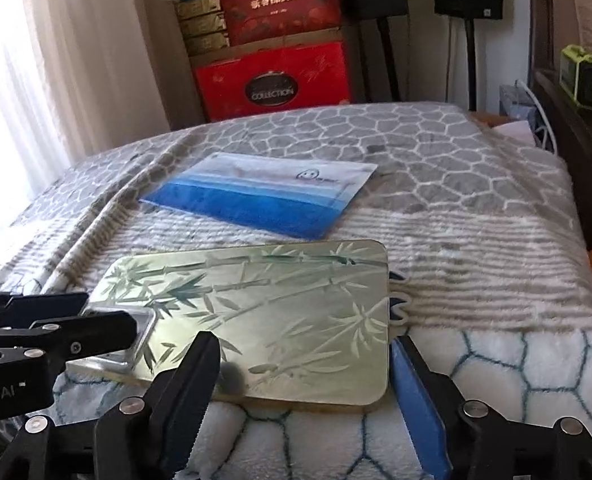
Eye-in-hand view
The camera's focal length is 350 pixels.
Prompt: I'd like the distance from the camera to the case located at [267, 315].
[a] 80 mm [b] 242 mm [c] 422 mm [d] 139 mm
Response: [d]

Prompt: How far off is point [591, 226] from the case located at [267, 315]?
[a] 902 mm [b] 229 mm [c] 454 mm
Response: [c]

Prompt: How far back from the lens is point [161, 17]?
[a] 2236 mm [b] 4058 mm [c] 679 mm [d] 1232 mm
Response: [c]

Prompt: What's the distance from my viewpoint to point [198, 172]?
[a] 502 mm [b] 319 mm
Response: [b]

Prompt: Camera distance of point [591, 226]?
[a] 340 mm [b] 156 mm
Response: [a]

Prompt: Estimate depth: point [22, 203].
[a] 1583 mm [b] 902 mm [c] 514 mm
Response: [c]

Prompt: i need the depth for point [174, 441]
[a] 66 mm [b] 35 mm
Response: [a]

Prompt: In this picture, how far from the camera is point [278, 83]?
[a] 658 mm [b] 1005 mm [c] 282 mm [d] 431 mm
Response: [a]

